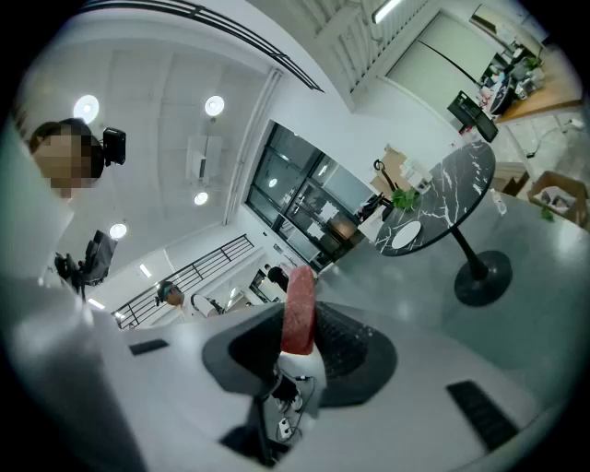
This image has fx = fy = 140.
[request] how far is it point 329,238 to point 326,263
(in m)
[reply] approx. 1.02m
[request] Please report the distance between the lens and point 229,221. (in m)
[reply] approx. 6.22m
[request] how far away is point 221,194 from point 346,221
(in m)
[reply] approx. 4.92m
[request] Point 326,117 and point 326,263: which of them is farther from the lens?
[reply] point 326,263
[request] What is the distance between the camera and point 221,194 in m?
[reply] approx. 5.23m
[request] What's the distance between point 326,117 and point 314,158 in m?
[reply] approx. 1.16m
